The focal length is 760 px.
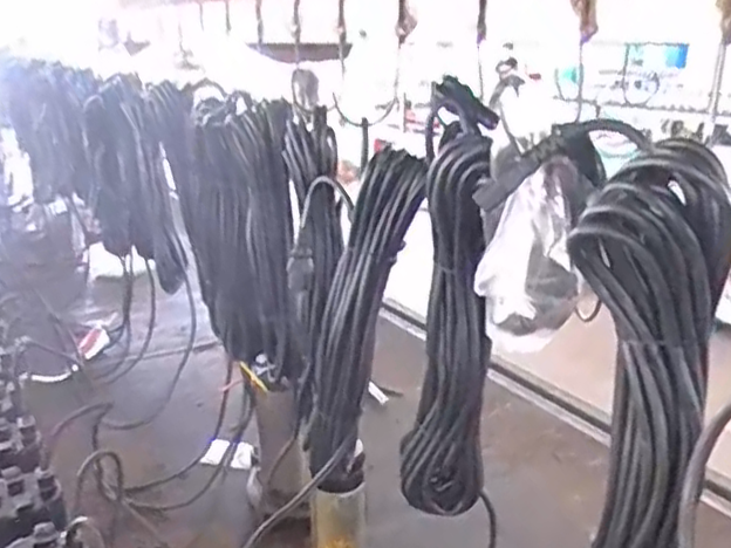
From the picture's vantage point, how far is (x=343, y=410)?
0.73 metres

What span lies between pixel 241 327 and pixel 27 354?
36.6 cm

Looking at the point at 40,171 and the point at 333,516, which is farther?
the point at 40,171

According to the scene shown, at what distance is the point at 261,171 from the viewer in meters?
0.87

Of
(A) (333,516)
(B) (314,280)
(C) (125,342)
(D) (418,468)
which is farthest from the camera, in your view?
(C) (125,342)

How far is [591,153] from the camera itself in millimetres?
471

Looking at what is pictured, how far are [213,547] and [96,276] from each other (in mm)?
1156

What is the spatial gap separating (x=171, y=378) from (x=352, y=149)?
93.1cm

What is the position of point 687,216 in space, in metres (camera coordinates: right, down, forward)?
(0.170, -0.031, 0.401)

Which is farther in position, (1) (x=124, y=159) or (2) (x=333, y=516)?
(1) (x=124, y=159)

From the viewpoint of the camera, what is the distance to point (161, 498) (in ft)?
3.89

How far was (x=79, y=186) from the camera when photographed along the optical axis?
2.07m

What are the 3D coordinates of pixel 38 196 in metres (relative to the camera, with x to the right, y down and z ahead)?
(-1.093, -0.260, 2.531)

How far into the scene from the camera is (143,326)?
1794 mm

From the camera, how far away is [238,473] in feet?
4.04

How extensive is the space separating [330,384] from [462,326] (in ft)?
0.57

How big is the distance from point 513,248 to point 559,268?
3.8 centimetres

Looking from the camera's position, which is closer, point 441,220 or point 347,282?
point 441,220

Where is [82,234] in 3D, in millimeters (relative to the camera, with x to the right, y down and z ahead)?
(-832, -115, 2231)

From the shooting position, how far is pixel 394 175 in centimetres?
65.7

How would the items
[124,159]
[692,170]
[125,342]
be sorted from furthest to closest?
[125,342], [124,159], [692,170]

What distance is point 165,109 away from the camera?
1158 millimetres

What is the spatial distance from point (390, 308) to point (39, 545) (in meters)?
1.32
